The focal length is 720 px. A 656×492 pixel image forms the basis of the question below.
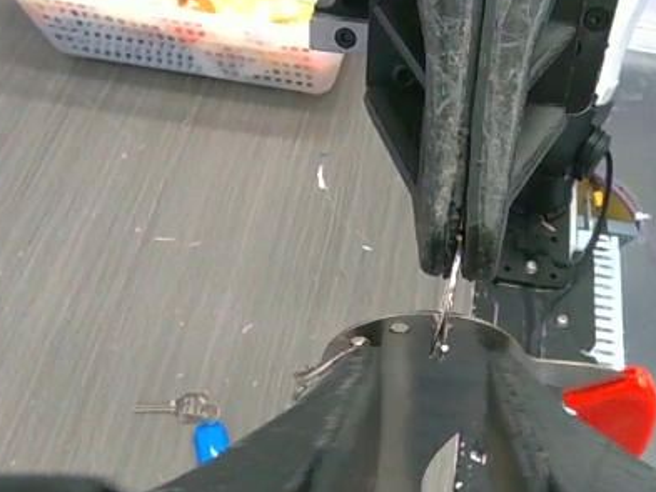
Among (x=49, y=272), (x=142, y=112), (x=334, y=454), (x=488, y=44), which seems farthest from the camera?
(x=142, y=112)

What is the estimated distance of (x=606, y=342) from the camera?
0.570m

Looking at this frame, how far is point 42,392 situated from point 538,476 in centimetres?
53.6

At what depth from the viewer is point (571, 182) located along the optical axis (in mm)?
619

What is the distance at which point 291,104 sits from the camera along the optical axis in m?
0.735

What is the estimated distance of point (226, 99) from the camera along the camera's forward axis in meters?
0.737

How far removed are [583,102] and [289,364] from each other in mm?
409

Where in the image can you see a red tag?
[611, 402]

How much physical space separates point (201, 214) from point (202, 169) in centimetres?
5.3

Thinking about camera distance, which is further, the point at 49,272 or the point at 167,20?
the point at 167,20

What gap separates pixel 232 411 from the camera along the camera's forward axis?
0.543 m

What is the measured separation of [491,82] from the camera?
0.423 feet

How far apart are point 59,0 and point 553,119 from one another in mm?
597

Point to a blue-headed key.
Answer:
[211, 441]

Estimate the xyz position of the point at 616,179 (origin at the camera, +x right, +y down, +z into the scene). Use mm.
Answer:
(283, -66, 677)

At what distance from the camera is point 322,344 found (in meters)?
0.574

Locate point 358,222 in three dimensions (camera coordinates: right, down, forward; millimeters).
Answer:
(29, -20, 647)

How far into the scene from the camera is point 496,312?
589 millimetres

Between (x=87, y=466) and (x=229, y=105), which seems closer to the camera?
(x=87, y=466)
